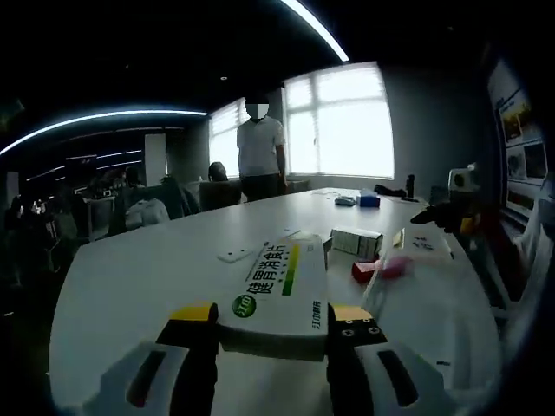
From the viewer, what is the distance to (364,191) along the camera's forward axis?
110.8 centimetres

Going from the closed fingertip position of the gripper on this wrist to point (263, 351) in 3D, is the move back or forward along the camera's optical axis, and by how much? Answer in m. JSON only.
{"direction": "back", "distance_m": 0.042}

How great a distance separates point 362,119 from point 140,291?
2.861 meters

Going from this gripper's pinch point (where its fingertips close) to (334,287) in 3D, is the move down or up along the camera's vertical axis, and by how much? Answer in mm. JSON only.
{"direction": "down", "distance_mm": 66}

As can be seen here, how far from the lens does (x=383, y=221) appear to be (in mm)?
675

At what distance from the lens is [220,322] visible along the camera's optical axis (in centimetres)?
8.7

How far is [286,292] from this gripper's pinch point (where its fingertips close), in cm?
2.1

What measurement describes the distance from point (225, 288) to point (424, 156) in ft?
8.374

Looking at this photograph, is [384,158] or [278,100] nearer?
[384,158]

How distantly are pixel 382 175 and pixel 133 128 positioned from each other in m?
6.229

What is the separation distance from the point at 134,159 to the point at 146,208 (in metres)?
5.321

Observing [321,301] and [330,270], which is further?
[330,270]

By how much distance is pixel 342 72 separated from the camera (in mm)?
2004

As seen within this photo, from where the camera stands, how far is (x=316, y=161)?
2789mm

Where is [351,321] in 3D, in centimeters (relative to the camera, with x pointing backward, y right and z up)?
(-8.0, 4.0, -5.3)

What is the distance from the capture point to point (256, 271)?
13.1cm

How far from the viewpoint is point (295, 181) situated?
2.858 m

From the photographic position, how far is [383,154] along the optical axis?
2067mm

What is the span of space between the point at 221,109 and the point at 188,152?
1878 millimetres

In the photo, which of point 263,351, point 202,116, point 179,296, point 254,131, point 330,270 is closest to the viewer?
point 263,351

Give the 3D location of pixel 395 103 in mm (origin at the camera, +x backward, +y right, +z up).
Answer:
(-1675, 1604, 1566)

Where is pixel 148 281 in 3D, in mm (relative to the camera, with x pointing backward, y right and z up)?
(-312, -269, -129)

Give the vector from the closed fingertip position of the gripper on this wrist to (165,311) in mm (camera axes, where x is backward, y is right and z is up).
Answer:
(-108, -173, -95)

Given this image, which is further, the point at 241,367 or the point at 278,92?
the point at 278,92

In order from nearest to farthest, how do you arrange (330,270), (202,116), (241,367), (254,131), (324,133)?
(241,367)
(330,270)
(254,131)
(324,133)
(202,116)

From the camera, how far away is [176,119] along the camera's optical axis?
14.279ft

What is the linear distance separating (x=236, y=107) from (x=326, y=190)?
10.821ft
